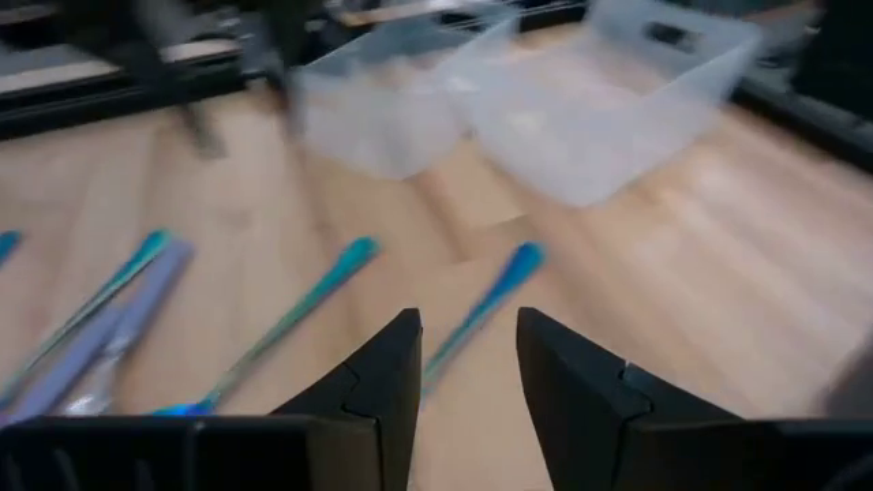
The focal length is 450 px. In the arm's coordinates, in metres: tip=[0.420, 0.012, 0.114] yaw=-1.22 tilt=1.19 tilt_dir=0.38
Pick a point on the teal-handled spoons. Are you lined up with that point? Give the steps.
Teal-handled spoons: pixel (486, 300)
Going straight down, the gripper lands: below the picture
Gap right in the picture ≈ 0.013 m
Gap up in the picture ≈ 0.111 m
Picture right, in the arm's axes = (cos(yaw), sin(yaw)) = (cos(-1.22), sin(-1.22)) = (0.344, -0.939)
Picture up, in the arm's axes = (-sin(yaw), cos(yaw)) = (0.939, 0.344)
Move = gap right × picture right + gap up × picture up = 0.013 × (0.344, -0.939) + 0.111 × (0.939, 0.344) = (0.109, 0.026) m
Target = tip + move = (0.420, 0.012) + (0.109, 0.026) = (0.529, 0.038) m
Length of the move = √(0.109² + 0.026²) = 0.112 m
Lined up (within 0.02 m)? 0.112 ≥ 0.02, so no
